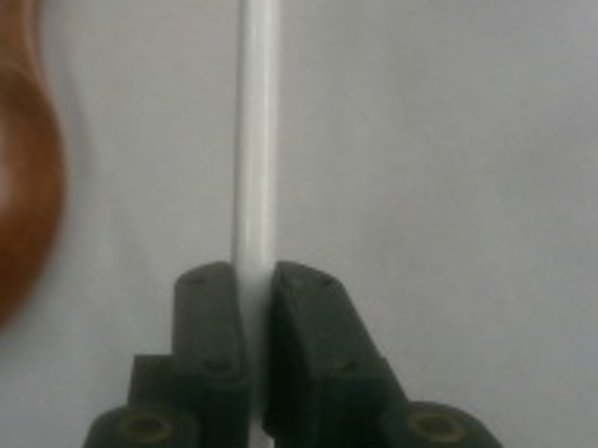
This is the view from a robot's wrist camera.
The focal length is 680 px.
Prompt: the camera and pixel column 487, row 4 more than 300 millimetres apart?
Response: nope

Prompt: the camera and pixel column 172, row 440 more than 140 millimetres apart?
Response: nope

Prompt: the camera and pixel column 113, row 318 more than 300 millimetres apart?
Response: nope

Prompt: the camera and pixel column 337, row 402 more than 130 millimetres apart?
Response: nope

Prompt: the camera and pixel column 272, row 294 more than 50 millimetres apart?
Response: yep

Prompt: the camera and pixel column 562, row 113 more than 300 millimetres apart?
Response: nope

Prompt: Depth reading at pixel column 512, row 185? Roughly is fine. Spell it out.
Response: one hundred seventy-six millimetres

